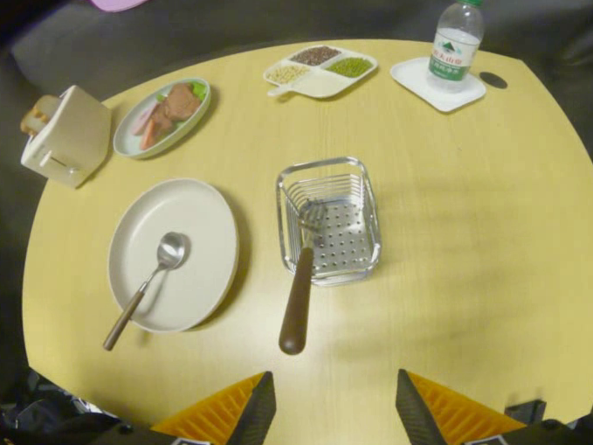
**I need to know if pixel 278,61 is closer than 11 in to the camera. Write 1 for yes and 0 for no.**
0

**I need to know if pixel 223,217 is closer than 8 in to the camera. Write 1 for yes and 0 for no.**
0

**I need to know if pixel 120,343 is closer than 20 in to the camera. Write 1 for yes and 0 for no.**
1

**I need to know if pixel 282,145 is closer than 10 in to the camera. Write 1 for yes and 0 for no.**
0

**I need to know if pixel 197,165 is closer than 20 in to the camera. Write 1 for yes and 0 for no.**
1

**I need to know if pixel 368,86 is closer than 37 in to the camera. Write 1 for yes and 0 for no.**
1

